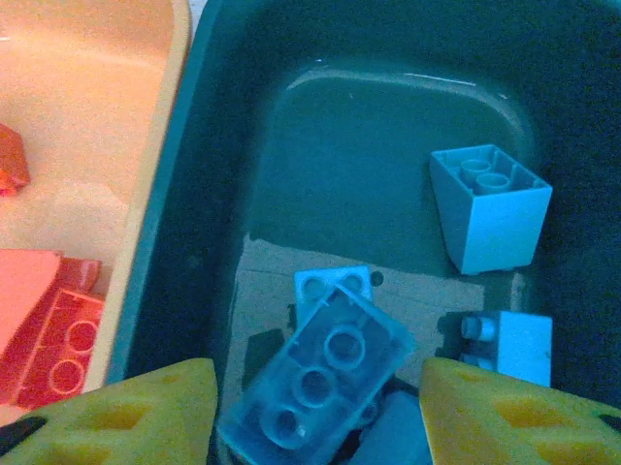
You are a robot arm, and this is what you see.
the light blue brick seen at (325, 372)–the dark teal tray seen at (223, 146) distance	9.8 centimeters
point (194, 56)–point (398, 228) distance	11.3 centimeters
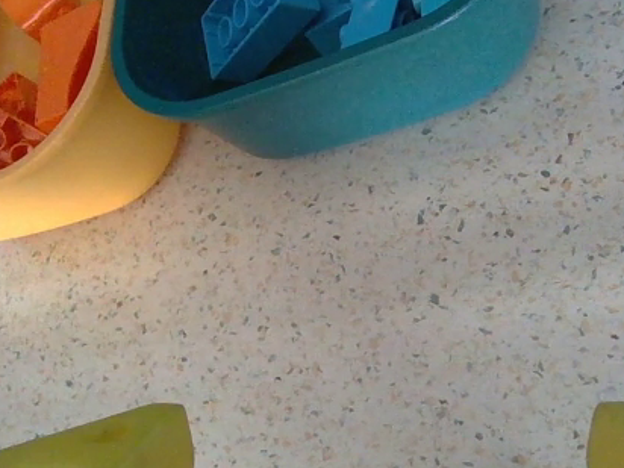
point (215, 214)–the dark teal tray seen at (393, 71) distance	11.7 centimeters
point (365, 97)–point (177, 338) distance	12.9 centimeters
